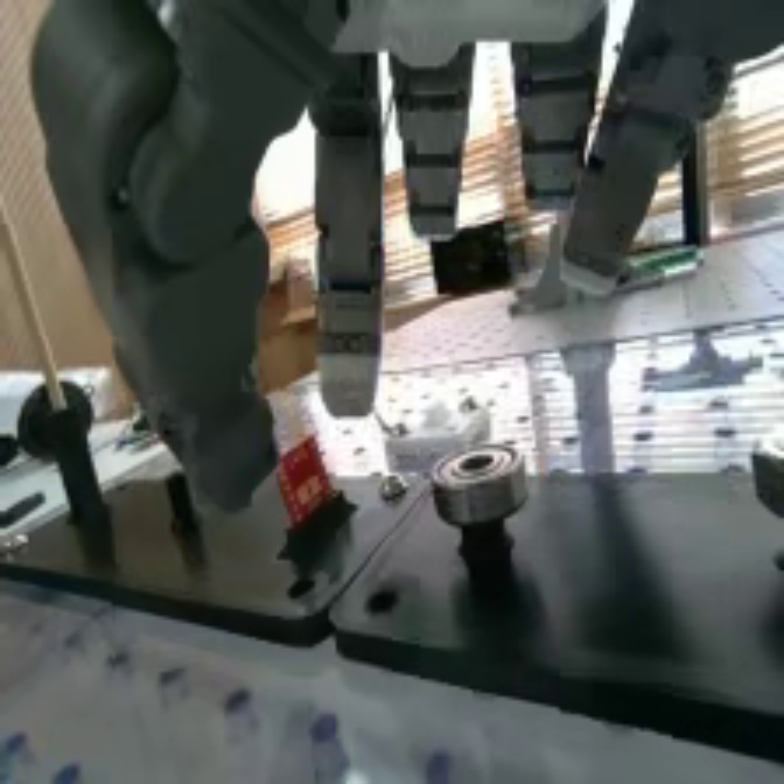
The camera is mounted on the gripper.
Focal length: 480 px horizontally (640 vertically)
1. Does the metal bearing measure less than 40mm in width?
a) No b) Yes
b
2. To get to the small red board seen at (302, 477), what vertical direction in the photo does the black plate seen at (656, 603) need to move in?
a) up b) down
a
3. Getting the black plate seen at (656, 603) to the small red board seen at (302, 477) means moving it which way on screen, right or left?
a) right b) left
b
4. If the robot picked up the small red board seen at (302, 477), would it need to carry it left or right to reach the metal bearing?
a) right b) left
a
